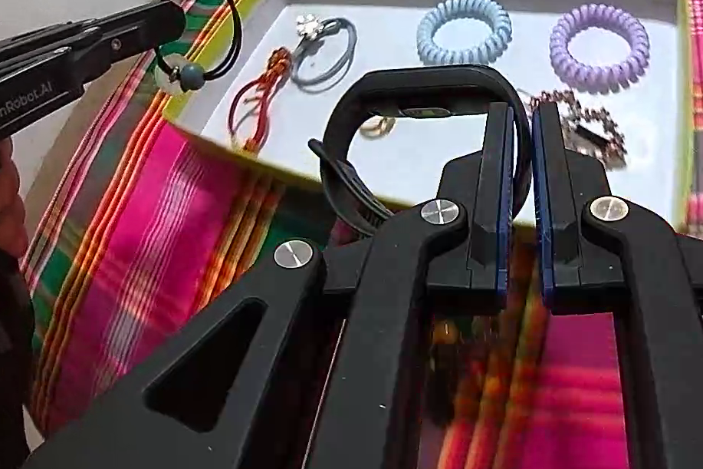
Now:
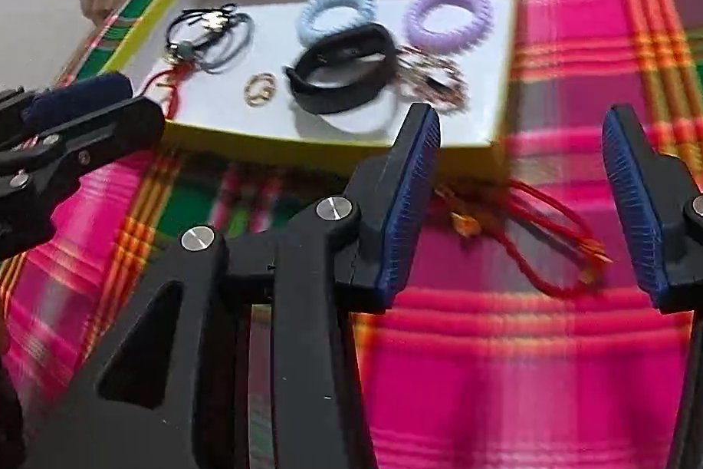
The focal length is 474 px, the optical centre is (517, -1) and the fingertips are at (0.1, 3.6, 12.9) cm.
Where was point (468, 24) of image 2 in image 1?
[627, 58]
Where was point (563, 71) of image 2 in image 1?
out of view
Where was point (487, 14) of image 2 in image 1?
[645, 46]
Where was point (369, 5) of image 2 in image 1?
[505, 22]
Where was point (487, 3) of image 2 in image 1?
[644, 31]
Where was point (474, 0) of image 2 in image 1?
[629, 26]
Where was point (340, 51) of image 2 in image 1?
[471, 80]
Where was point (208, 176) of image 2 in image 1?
[309, 217]
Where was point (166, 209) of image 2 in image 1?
[260, 250]
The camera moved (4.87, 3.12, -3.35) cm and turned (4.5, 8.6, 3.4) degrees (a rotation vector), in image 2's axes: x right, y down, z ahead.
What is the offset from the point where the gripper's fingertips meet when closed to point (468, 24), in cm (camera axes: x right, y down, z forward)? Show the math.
Same point in image 1: (627, 58)
Lens distortion: small
Without the rotation = (627, 58) rotated by (-4.5, -8.6, -3.4) degrees = (559, 90)
Shift in x = 559 - 468 = 91 px
Pixels from centre = 559 - 517 = 42 px
Depth = (focal length × move right - pixels from centre × move ahead) / shift = (474 × 4.87 - 42 × (-3.35)) / 91 = (2308.38 - (-140.7)) / 91 = 2449.08 / 91 = 26.9 cm
Right of the camera = (x - centre x) × depth / focal length = (468 - 517) × 26.9 / 474 = -2.8 cm
Down from the camera = (y - centre y) × depth / focal length = (24 - (-1)) × 26.9 / 474 = 1.4 cm
Offset = (right, down, depth) - fingertips = (-2.8, 1.4, 26.9) - (0.1, 3.6, 12.9) = (-2.9, -2.2, 14.0) cm
Between the fingers? no
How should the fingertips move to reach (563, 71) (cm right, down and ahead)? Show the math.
Same point in image 1: out of view, so can't triangulate
Depth by eye ≈ 24.3 cm
Right of the camera = (x - centre x) × depth / focal length = (563 - 517) × 24.3 / 474 = 2.4 cm
Down from the camera = (y - centre y) × depth / focal length = (71 - (-1)) × 24.3 / 474 = 3.7 cm
Offset = (right, down, depth) - fingertips = (2.4, 3.7, 24.3) - (0.1, 3.6, 12.9) = (2.3, 0.1, 11.4) cm
Between the fingers? no
